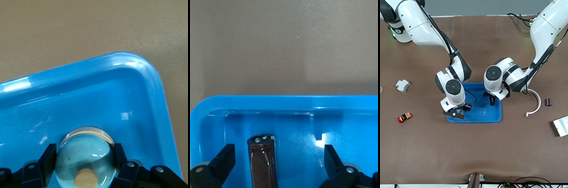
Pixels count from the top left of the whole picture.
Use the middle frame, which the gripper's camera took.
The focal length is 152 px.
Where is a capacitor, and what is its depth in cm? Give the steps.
Position in the image: (263, 160)
Opposite edges: (250, 162), (275, 160)
Apparent size = √((275 - 250)² + (162 - 160)²) = 25 px
True size ≈ 2.6 cm
Depth = focal length × true size / apparent size = 152 × 2.6 / 25 = 15.8 cm
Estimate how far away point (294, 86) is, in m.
0.171
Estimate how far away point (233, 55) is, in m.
0.172
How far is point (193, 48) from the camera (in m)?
0.174
